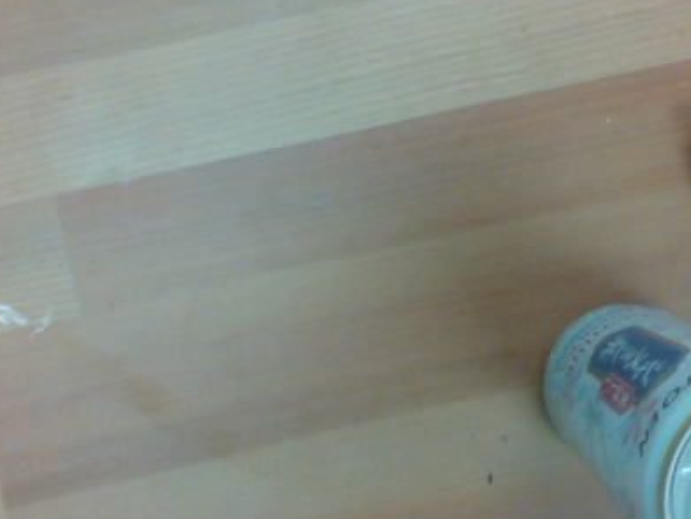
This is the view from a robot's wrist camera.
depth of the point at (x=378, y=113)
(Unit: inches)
Depth: 14.6 in.
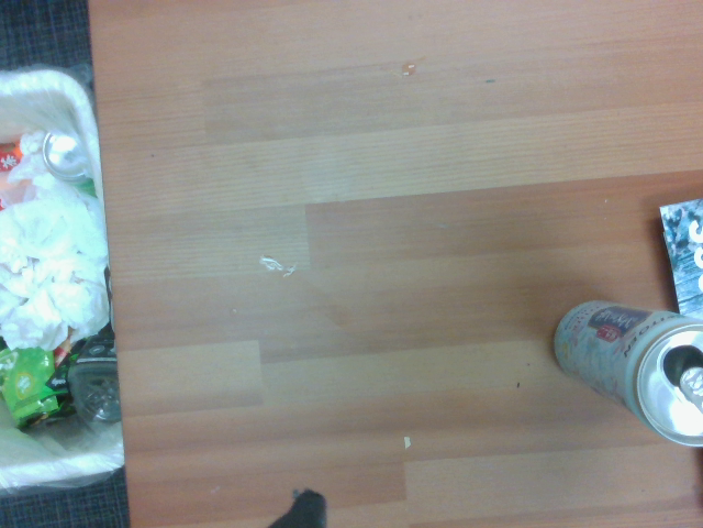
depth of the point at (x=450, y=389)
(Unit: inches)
Depth: 17.1 in.
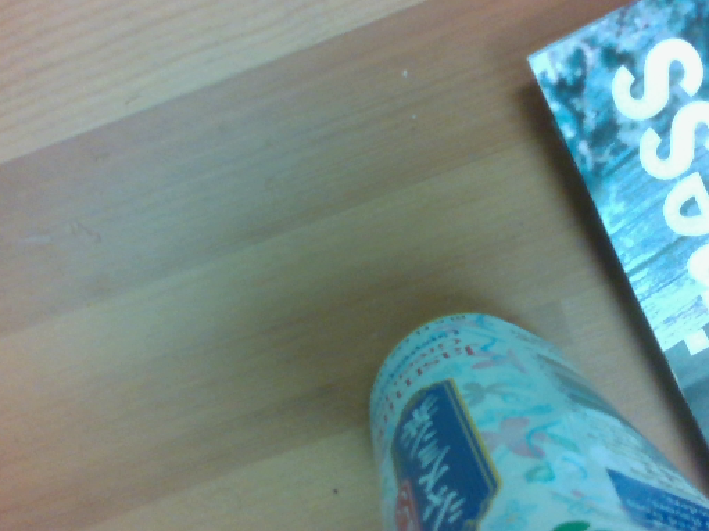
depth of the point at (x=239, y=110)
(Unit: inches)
Depth: 8.6 in.
